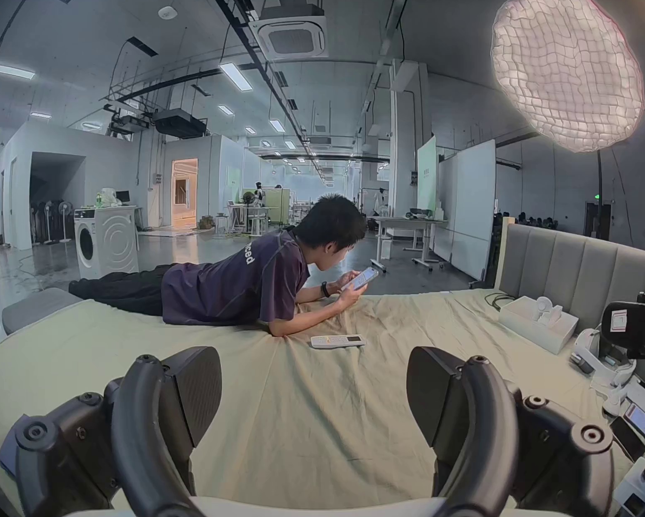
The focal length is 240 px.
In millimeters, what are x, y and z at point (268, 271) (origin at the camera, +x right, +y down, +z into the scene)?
(-154, 38, 665)

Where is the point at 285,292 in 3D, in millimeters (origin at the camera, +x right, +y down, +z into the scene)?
(-108, 100, 688)

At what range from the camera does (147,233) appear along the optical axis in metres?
5.520

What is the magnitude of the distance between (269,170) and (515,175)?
8261mm

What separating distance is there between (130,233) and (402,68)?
5.095 metres

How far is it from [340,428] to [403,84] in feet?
18.753

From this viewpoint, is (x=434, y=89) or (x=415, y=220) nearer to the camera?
(x=415, y=220)

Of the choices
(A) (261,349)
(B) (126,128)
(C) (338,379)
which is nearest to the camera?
(C) (338,379)

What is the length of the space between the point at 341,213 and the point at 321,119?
295.50 inches

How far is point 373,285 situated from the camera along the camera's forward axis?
2633mm

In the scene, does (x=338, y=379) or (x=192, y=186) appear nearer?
(x=338, y=379)

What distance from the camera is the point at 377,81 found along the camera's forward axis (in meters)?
5.073

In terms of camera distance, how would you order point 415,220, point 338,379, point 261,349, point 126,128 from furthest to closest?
point 126,128, point 415,220, point 261,349, point 338,379

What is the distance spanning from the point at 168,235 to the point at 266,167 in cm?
366.9

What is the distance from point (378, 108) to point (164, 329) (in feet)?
24.983

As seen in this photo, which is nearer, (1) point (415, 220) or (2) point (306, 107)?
(1) point (415, 220)

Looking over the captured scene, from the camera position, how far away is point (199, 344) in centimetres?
58.2

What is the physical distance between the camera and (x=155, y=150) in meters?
5.766

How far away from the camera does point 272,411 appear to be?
1.304 feet

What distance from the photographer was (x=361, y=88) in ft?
18.953

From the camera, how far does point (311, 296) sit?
3.097 ft

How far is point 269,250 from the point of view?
0.676m

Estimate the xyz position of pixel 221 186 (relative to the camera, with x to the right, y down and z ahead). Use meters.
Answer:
(-3.109, -2.187, 6.614)
